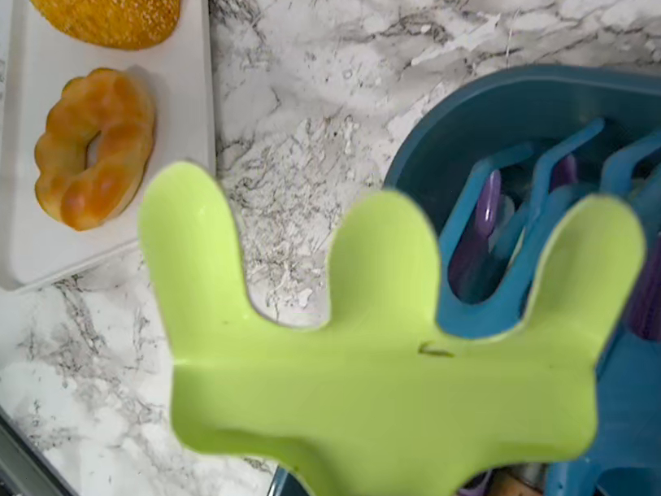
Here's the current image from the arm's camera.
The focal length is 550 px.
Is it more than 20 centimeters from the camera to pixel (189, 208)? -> no
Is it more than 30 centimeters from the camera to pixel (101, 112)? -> yes
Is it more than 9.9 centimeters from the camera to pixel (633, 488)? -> yes
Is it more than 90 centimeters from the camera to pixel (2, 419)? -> no
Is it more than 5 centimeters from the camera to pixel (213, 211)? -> yes
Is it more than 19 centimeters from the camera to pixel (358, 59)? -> yes
